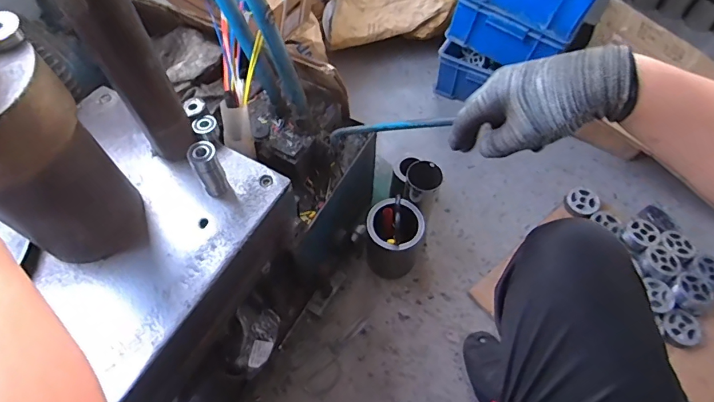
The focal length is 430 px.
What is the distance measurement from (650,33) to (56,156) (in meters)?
1.445

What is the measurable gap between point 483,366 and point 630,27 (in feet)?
3.427

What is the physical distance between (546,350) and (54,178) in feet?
1.939

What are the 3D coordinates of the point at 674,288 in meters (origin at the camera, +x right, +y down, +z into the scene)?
(0.702, 0.194, 0.948)

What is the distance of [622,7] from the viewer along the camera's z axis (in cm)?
120.0

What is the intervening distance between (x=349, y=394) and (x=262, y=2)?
75.3 cm

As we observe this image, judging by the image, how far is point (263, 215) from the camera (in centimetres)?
59.3

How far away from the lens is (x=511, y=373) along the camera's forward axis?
1.806 feet

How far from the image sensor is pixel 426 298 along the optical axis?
994 millimetres

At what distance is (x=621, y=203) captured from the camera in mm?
1146

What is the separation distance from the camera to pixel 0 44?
1.299ft

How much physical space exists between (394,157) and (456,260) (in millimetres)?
326

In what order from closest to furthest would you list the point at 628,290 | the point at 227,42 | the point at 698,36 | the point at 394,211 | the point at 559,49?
the point at 628,290 → the point at 227,42 → the point at 394,211 → the point at 559,49 → the point at 698,36

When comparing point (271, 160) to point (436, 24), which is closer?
point (271, 160)

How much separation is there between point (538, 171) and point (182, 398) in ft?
3.307

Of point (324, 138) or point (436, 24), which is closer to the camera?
point (324, 138)

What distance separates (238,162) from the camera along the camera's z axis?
25.18 inches

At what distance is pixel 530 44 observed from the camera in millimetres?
1062

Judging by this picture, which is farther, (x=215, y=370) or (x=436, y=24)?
(x=436, y=24)

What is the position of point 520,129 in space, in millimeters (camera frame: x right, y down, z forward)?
(143, -62, 375)

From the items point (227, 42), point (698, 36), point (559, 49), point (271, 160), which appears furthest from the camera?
point (698, 36)

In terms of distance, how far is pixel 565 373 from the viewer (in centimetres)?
52.6

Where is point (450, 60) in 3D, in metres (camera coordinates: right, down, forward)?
(0.264, -0.396, 1.209)
